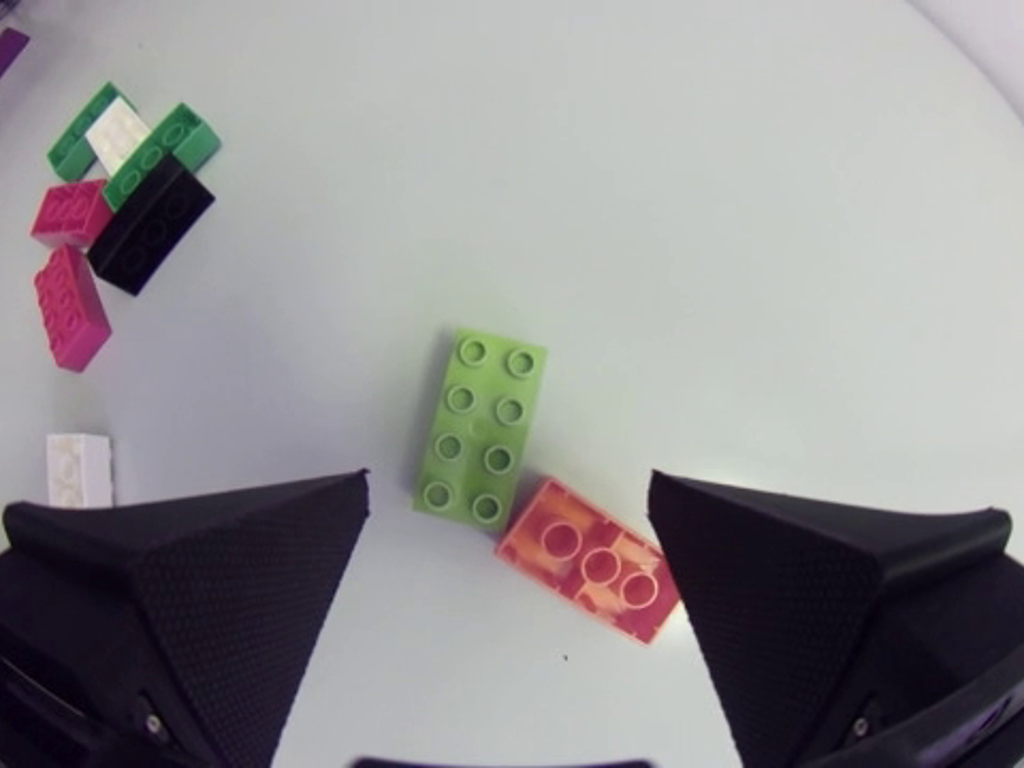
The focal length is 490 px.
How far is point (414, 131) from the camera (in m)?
0.199
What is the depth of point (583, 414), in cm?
17.5
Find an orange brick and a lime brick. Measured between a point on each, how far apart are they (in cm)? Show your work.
Orange brick: at (594, 557), depth ≈ 14.7 cm
Lime brick: at (481, 427), depth ≈ 15.4 cm
Offset in the image plane ≈ 5.6 cm
Depth offset = 15.4 - 14.7 = 0.7 cm
Distance = √(offset in the image plane² + depth offset²) = √(5.6² + 0.7²) = 5.6 cm
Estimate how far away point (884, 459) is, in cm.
17.4
